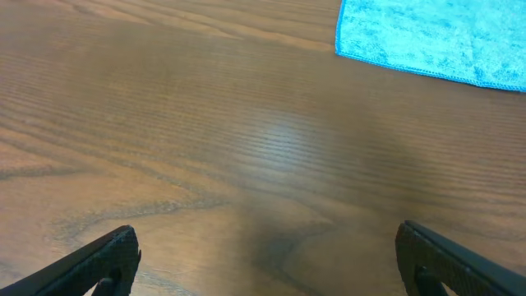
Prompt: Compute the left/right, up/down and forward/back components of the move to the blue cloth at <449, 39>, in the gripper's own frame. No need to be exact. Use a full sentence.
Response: In the end effector's own frame, reaching the blue cloth at <449, 39> takes a move of 21 centimetres right, 6 centimetres up and 25 centimetres forward.

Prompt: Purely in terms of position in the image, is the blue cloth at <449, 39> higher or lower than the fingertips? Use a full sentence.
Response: In the image, the blue cloth at <449, 39> appears higher than the fingertips.

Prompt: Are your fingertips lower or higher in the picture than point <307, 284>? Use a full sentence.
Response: In the picture, the fingertips appear higher than point <307, 284>.

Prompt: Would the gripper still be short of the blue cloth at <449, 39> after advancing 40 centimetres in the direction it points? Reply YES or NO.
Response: NO

